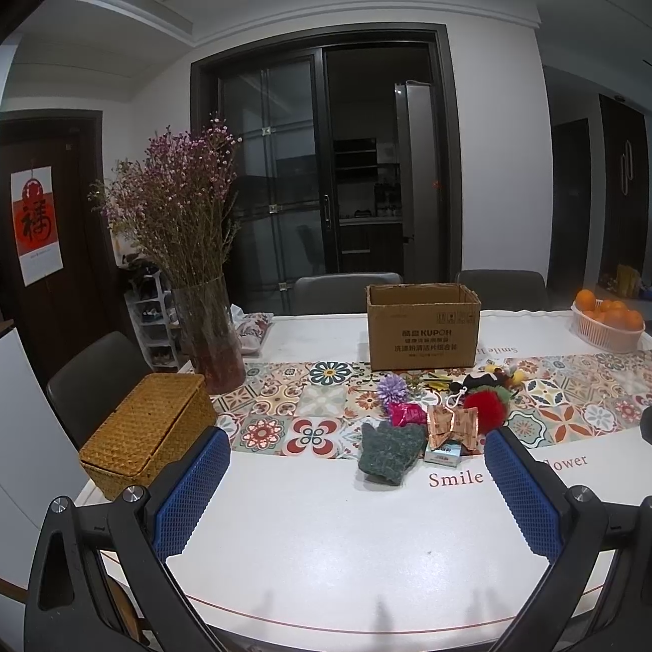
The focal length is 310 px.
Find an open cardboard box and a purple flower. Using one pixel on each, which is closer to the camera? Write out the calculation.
Open cardboard box: pixel (423, 326), depth: about 60.8 cm
Purple flower: pixel (393, 389), depth: about 53.3 cm
Compare the depths: 53.3 < 60.8
Closer: purple flower
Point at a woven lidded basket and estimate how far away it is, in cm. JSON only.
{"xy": [147, 434], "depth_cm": 37.3}
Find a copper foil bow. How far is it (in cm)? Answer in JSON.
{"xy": [453, 424], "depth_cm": 41.6}
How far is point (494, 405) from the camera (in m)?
0.459
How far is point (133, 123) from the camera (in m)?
1.287
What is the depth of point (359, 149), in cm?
316.3
